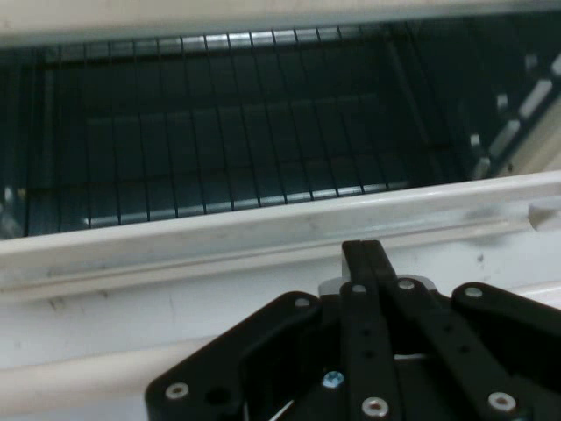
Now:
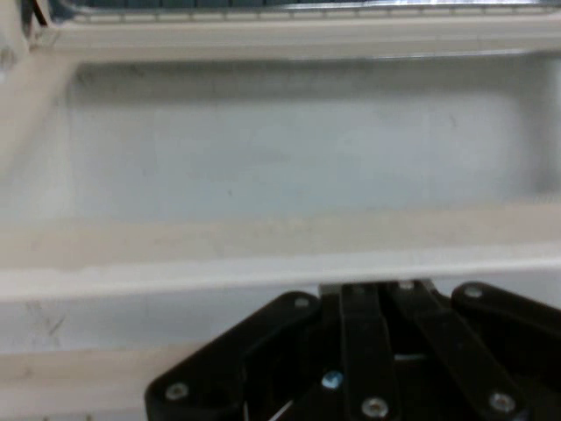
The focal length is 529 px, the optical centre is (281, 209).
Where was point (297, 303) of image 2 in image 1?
on the gripper
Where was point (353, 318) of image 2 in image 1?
on the gripper
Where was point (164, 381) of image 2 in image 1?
on the gripper
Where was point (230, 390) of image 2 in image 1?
on the gripper
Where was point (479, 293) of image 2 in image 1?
on the gripper
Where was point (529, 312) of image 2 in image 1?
on the gripper
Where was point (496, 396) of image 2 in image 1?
on the gripper
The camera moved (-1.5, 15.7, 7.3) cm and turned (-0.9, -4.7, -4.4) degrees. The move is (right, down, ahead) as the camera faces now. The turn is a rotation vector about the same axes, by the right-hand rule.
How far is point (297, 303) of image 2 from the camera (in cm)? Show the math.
Same point in image 1: it moves with the camera, so can't triangulate
Depth ≈ 14.1 cm
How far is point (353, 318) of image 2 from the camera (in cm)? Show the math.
Same point in image 1: it moves with the camera, so can't triangulate
Depth ≈ 12.6 cm
